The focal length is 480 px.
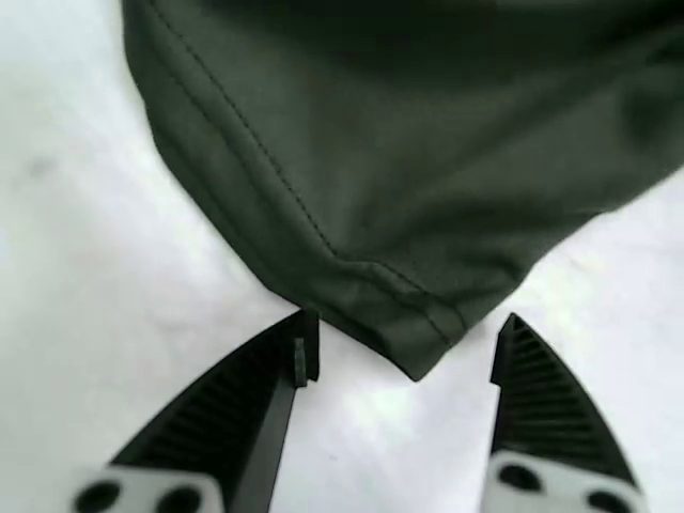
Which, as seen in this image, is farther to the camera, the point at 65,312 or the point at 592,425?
the point at 65,312

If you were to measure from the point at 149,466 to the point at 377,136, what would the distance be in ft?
0.279

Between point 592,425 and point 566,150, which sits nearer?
point 592,425

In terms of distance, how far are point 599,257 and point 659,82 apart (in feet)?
0.137

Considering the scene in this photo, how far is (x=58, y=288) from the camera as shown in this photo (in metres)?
0.149

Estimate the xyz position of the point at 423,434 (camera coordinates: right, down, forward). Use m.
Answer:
(0.025, 0.054, 0.146)

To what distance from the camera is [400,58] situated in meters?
0.113

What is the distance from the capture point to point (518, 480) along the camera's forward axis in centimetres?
7.6

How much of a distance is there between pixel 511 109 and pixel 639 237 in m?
0.045

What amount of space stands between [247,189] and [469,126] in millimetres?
58

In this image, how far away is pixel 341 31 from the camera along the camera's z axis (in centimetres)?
11.3

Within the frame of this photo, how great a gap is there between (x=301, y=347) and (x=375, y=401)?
0.037 meters

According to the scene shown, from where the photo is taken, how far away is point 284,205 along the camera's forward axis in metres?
0.121

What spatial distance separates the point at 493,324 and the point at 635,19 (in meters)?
0.078

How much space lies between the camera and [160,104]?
12.4 cm

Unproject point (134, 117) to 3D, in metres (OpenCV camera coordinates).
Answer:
(-0.055, -0.037, 0.128)

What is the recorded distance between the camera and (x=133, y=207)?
5.38 inches

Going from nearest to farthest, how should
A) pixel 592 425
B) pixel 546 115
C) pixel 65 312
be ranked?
pixel 592 425
pixel 546 115
pixel 65 312

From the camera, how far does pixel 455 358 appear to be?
0.448 feet

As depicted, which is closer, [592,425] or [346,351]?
[592,425]

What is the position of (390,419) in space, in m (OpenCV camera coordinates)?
(0.015, 0.049, 0.146)

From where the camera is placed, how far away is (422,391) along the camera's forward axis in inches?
5.57

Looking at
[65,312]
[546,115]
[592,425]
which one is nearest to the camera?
[592,425]
